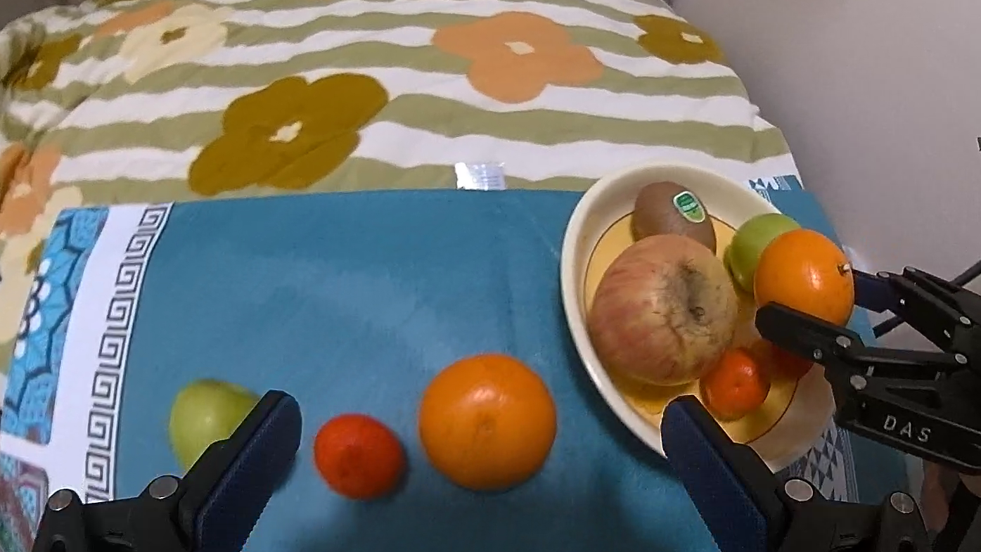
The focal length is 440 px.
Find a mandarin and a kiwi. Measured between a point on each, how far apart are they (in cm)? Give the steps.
Mandarin: pixel (487, 412), depth ≈ 16.0 cm
Kiwi: pixel (663, 205), depth ≈ 23.0 cm
Offset in the image plane ≈ 13.6 cm
Depth offset = 23.0 − 16.0 = 7.0 cm
Straight-line distance = √(offset in the image plane² + depth offset²) = √(13.6² + 7.0²) = 15.3 cm
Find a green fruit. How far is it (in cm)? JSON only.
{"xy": [206, 412], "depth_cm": 13.9}
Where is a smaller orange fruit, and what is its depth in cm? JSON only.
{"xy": [358, 456], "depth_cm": 15.7}
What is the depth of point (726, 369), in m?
0.19
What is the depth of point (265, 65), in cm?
61.1
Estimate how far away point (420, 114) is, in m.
0.56
